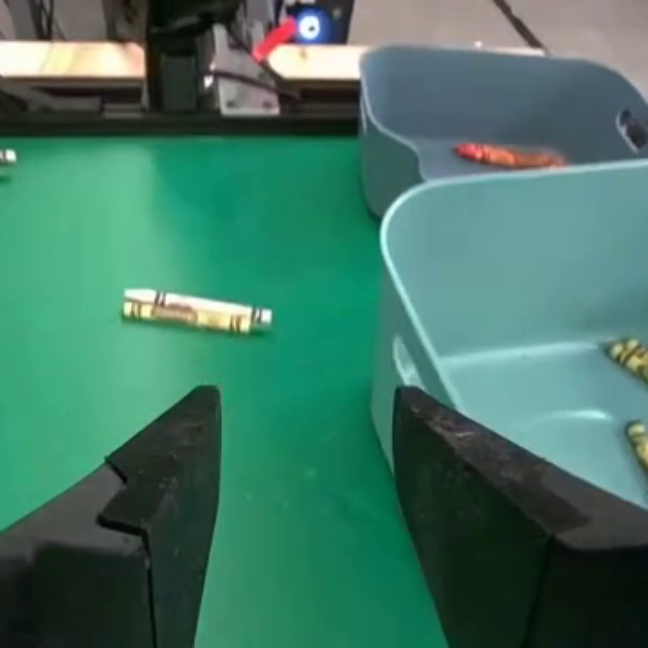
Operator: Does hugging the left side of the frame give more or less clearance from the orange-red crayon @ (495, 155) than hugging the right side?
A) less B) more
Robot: B)
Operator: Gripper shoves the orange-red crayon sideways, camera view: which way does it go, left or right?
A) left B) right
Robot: B)
